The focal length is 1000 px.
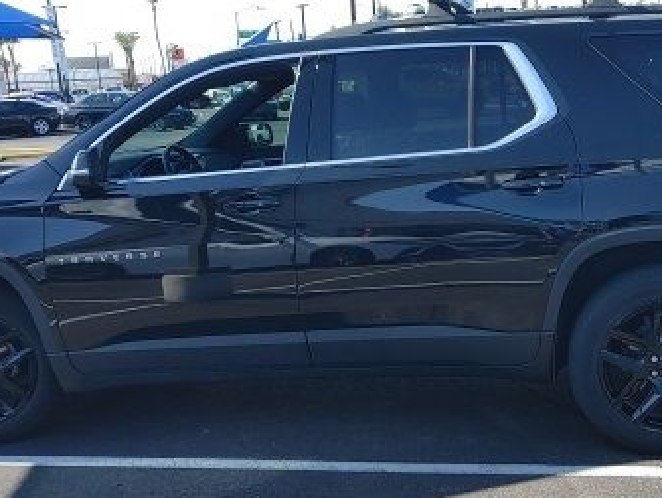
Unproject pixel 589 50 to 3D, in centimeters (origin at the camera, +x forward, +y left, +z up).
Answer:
(434, -114, 88)

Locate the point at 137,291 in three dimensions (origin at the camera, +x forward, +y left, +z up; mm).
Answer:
(4630, 868, -193)

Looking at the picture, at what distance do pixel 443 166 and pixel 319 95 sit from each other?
2.22 ft

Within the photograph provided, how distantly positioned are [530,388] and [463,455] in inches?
39.6

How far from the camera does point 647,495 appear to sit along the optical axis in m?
4.01

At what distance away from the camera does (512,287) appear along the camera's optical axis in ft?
14.1

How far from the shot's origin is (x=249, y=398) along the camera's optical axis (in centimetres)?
554

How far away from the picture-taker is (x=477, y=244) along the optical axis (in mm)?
4275

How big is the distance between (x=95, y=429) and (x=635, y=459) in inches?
107

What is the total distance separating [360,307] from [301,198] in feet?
1.80

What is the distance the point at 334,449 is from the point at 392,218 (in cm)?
117

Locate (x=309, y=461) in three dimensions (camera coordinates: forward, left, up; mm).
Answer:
(4601, 97, -973)

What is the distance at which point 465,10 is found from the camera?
15.8ft

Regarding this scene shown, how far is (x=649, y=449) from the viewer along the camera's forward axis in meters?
4.36

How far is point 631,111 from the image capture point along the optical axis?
13.9 feet

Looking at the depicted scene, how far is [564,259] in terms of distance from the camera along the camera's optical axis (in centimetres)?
421

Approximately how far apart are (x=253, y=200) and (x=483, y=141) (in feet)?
3.42

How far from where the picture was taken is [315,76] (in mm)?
4579
